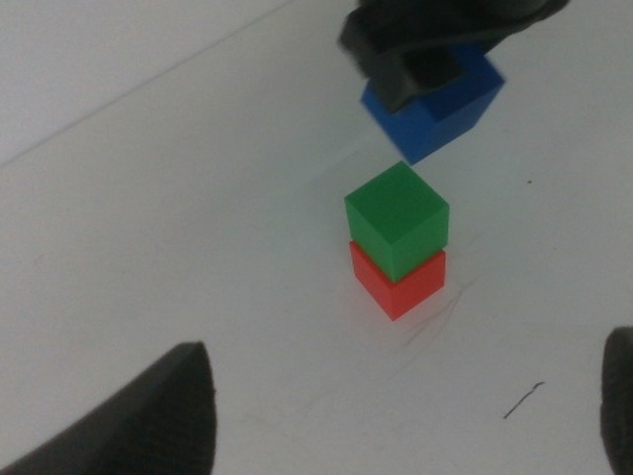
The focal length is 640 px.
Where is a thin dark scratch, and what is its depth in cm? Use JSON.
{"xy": [537, 385], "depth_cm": 45.0}
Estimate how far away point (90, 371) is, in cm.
48.5
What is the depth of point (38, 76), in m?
0.556
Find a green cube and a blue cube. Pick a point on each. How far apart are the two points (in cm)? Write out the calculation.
Green cube: at (396, 209), depth ≈ 40.4 cm
Blue cube: at (437, 117), depth ≈ 30.1 cm
Gap in the image plane ≈ 4.5 cm
Depth gap = 40.4 - 30.1 = 10.3 cm
Total distance = √(gap in the image plane² + depth gap²) = √(4.5² + 10.3²) = 11.2 cm
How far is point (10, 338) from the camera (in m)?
0.507
